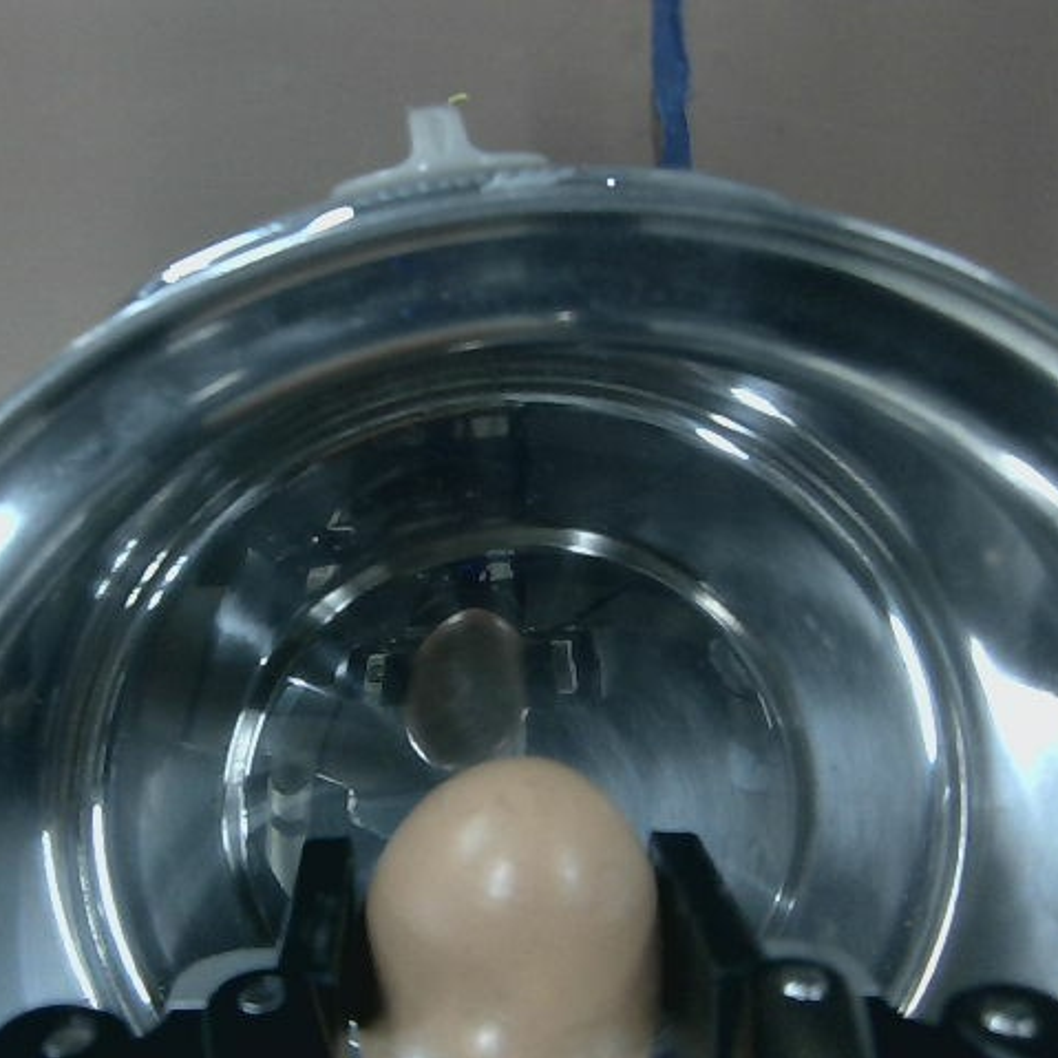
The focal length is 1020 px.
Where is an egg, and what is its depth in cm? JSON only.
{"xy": [513, 895], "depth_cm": 13.9}
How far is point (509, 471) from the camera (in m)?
0.23
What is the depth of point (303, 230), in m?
0.14
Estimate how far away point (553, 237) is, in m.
0.15
